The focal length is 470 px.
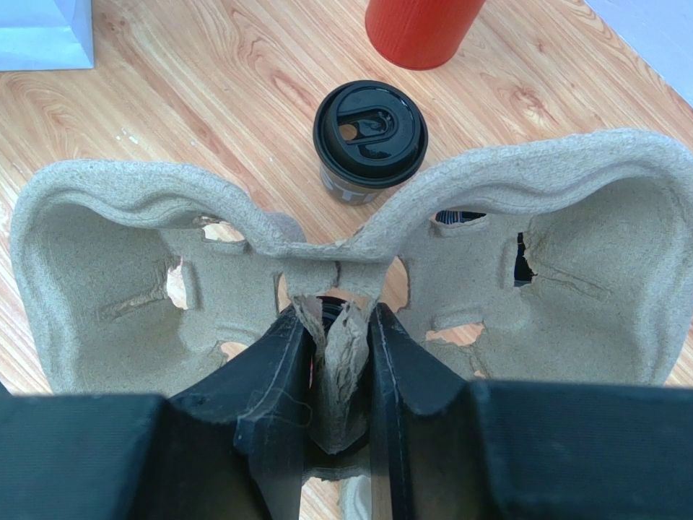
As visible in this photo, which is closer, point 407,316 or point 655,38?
point 407,316

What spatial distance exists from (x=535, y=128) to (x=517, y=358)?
0.397 meters

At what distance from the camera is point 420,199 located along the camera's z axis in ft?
0.321

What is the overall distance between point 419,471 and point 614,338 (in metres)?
0.114

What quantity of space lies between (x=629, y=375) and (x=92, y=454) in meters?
0.151

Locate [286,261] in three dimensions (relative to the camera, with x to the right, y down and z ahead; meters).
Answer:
(-0.014, 0.000, 0.110)

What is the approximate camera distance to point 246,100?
0.452 metres

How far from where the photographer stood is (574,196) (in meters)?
0.111

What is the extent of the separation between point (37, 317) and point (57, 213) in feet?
0.115

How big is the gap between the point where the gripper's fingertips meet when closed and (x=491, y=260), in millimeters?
55

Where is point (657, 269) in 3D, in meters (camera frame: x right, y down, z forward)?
(0.084, 0.002, 0.126)

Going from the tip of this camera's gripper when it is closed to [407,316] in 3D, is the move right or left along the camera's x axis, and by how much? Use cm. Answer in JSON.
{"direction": "right", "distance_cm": 2.4}

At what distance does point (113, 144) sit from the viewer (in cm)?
42.4

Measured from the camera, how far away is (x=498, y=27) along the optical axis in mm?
515

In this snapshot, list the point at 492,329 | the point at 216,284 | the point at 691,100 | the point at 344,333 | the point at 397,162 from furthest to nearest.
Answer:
the point at 691,100, the point at 397,162, the point at 492,329, the point at 216,284, the point at 344,333

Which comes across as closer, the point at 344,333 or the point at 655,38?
the point at 344,333

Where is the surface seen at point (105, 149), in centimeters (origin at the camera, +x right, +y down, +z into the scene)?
(-22.3, -10.2, 42.2)

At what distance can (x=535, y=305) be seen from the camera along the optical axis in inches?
6.44

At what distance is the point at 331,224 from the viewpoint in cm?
44.0

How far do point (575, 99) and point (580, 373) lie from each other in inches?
17.84

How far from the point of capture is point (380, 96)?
0.356 m

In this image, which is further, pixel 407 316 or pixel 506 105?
pixel 506 105

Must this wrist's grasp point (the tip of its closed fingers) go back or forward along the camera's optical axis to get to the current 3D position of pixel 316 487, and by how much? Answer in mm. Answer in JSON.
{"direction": "forward", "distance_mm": 242}

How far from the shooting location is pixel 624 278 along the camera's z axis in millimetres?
134

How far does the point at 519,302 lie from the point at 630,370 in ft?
0.130

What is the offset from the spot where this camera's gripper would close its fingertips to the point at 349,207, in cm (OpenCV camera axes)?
(0.7, -6.7, 29.6)

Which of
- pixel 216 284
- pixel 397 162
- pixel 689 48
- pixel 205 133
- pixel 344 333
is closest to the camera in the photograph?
pixel 344 333
